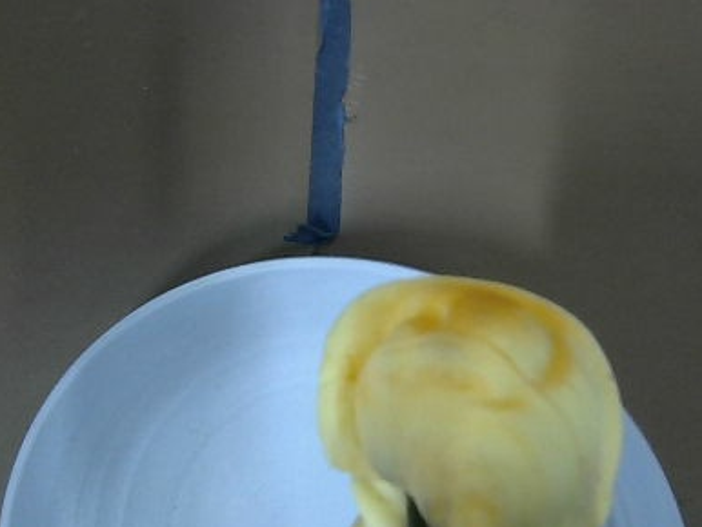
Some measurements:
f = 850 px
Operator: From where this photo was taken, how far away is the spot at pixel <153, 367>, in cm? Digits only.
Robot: 25.7
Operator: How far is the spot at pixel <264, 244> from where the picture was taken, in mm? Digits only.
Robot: 262
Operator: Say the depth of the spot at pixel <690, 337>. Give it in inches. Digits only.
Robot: 9.7
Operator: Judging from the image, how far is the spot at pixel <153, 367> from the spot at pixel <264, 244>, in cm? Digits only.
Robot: 4.9
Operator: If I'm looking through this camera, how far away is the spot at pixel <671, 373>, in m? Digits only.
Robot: 0.248
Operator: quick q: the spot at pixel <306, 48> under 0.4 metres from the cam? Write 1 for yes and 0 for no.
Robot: 1
